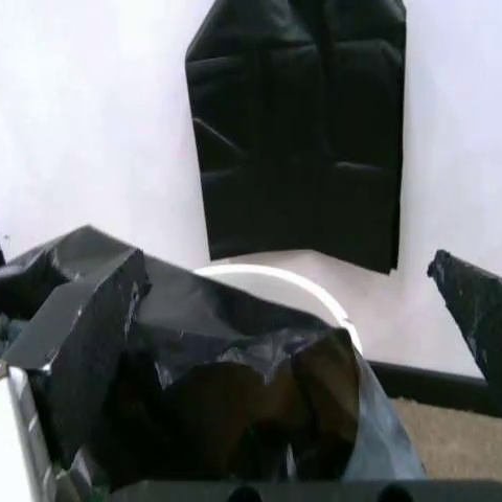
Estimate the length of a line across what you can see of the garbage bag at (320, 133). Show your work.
True span ≈ 29.5 cm
Edge pixels: (195, 130), (402, 136)
Apparent span = √((402 - 195)² + (136 - 130)²) = 207 px
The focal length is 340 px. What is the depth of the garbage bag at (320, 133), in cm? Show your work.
Distance = focal length · true span / apparent span = 340 · 29.5 / 207 = 48.5 cm
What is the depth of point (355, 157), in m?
0.464
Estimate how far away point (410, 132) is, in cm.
46.6
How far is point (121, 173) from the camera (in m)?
0.649
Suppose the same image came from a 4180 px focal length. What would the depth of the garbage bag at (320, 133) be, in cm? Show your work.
Distance = focal length · true span / apparent span = 4180 · 29.5 / 207 = 595.7 cm
